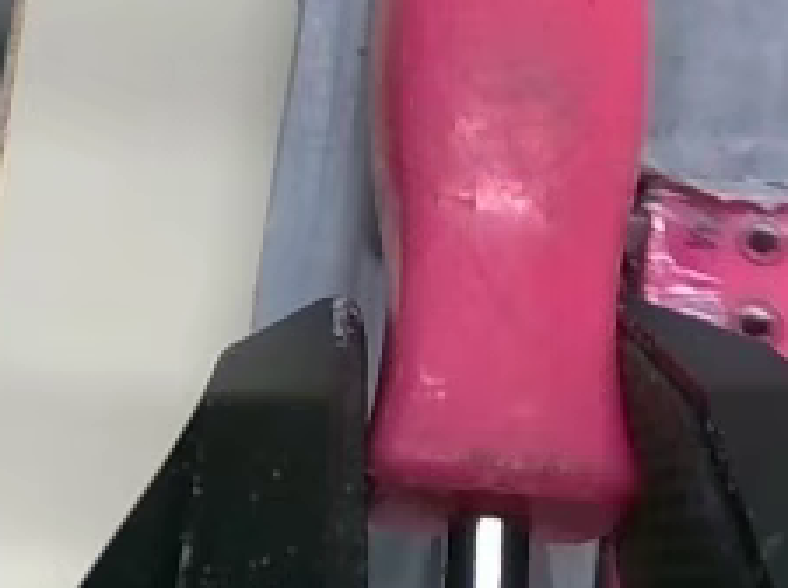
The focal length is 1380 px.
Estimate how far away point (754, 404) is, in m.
0.078
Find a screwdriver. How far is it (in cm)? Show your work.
Position in the image: (509, 15)
Edge pixels: (389, 288), (617, 292)
Size in pixels = sqrt((617 - 389)**2 + (292 - 288)**2) = 228 px
Real size ~ 1.5 cm
Depth = focal length * real size / size in pixels = 1380 * 1.5 / 228 = 9.1 cm
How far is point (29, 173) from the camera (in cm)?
14.0
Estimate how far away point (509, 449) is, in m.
0.086
